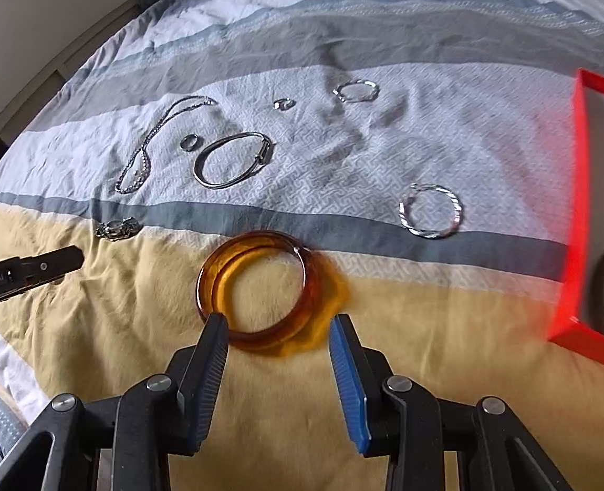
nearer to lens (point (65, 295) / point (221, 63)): point (65, 295)
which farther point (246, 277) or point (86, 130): point (86, 130)
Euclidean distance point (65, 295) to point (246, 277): 18.7 cm
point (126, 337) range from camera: 19.3 cm
